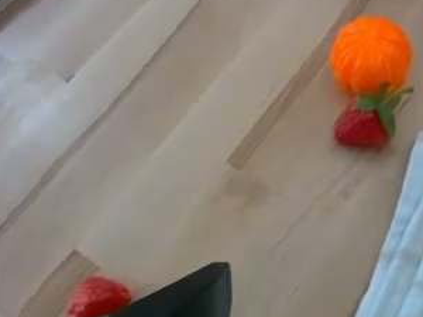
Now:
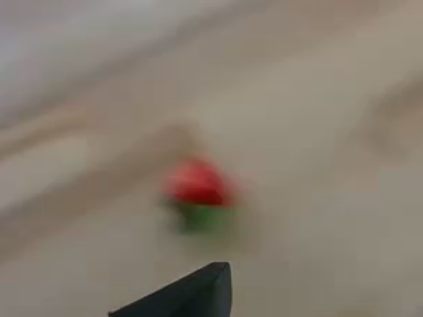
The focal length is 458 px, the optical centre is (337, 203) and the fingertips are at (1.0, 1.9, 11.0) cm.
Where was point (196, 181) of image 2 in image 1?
[93, 295]
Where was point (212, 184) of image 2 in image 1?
[109, 291]
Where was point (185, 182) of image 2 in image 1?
[87, 301]
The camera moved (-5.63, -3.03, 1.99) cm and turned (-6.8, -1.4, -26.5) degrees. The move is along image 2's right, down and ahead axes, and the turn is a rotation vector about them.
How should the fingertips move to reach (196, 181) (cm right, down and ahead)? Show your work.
Same point in image 1: (93, 295)
Lens distortion: small
Corrected for the turn = (93, 295) rotated by (6.8, 1.4, 26.5) degrees = (104, 127)
Disparity in x = 104 - 196 = -92 px
Pixels from centre = 104 - 337 = -233 px
Depth = (focal length · move right - pixels from centre · move ahead) / disparity = (458 · (-5.63) - (-233) · 1.99) / (-92) = (-2578.54 - (-463.67)) / (-92) = -2114.87 / (-92) = 23.0 cm
Right of the camera = (x - centre x) · depth / focal length = (196 - 337) · 23.0 / 458 = -7.1 cm
Down from the camera = (y - centre y) · depth / focal length = (181 - 203) · 23.0 / 458 = -1.1 cm
Offset = (right, down, depth) - fingertips = (-7.1, -1.1, 23.0) - (1.0, 1.9, 11.0) = (-8.1, -3.0, 12.0) cm
Would the fingertips close on that exact spot? no
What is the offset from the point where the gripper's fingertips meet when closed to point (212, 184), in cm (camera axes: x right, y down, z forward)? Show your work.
Same point in image 1: (109, 291)
Lens distortion: small
Corrected for the turn = (109, 291) rotated by (6.8, 1.4, 26.5) degrees = (120, 131)
Disparity in x = 120 - 212 = -92 px
Pixels from centre = 120 - 337 = -217 px
Depth = (focal length · move right - pixels from centre · move ahead) / disparity = (458 · (-5.63) - (-217) · 1.99) / (-92) = (-2578.54 - (-431.83)) / (-92) = -2146.71 / (-92) = 23.3 cm
Right of the camera = (x - centre x) · depth / focal length = (212 - 337) · 23.3 / 458 = -6.4 cm
Down from the camera = (y - centre y) · depth / focal length = (184 - 203) · 23.3 / 458 = -1.0 cm
Offset = (right, down, depth) - fingertips = (-6.4, -1.0, 23.3) - (1.0, 1.9, 11.0) = (-7.4, -2.9, 12.3) cm
Would the fingertips close on that exact spot? no
